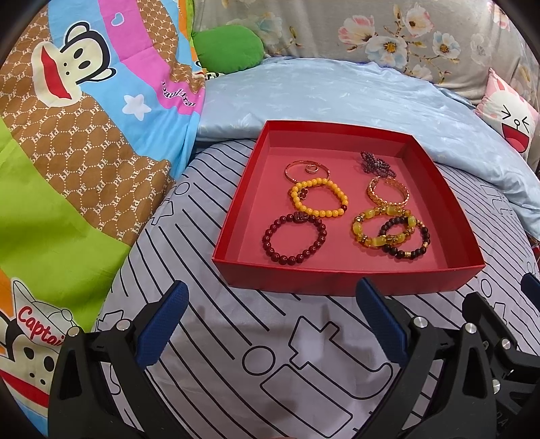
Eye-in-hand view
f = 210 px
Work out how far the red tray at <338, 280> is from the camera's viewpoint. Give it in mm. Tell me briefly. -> Roughly 138 mm from the viewpoint.
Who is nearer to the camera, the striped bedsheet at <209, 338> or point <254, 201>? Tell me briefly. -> The striped bedsheet at <209, 338>, I think.
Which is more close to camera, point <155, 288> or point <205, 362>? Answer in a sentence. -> It's point <205, 362>.
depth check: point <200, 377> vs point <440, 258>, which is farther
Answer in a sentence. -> Point <440, 258>, it's more distant.
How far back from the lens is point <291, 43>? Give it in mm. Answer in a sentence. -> I'd say 725 mm.
